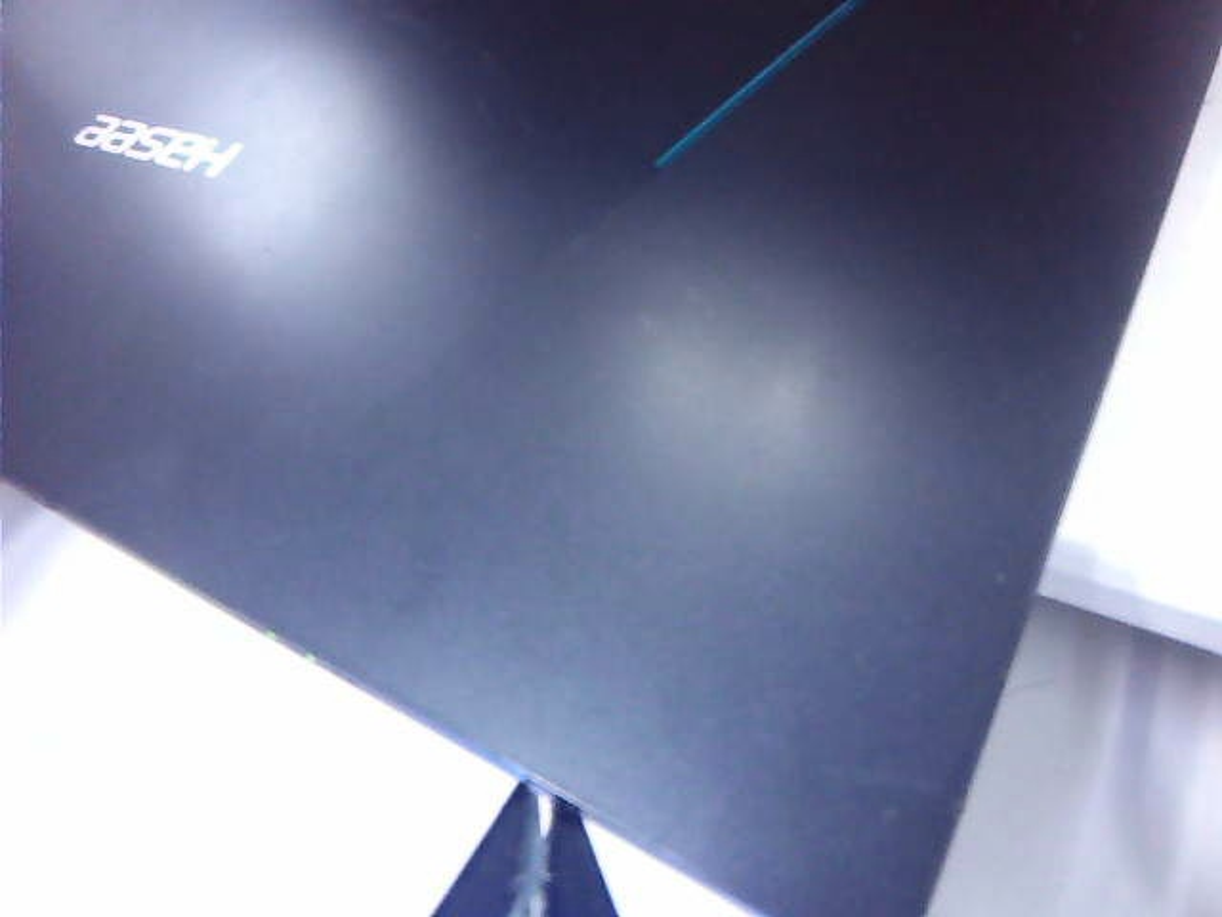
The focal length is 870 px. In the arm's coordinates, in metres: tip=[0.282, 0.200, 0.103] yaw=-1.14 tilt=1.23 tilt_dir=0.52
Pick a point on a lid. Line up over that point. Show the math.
Lid: pixel (629, 476)
Going straight down, the gripper lands at: (540, 793)
Error right in the picture ≈ 0.011 m
Error up in the picture ≈ 0.038 m
Picture right, in the arm's axes = (cos(yaw), sin(yaw)) = (cos(-1.14), sin(-1.14)) = (0.418, -0.909)
Picture up, in the arm's axes = (-sin(yaw), cos(yaw)) = (0.909, 0.418)
Move = error right * picture right + error up * picture up = 0.011 * (0.418, -0.909) + 0.038 * (0.909, 0.418) = (0.039, 0.006) m
Goal = tip + move = (0.282, 0.200) + (0.039, 0.006) = (0.321, 0.206) m
Length of the move = sqrt(0.039^2 + 0.006^2) = 0.039 m
Lined up before the move (within 0.02 m)? 0.039 >= 0.02, so no
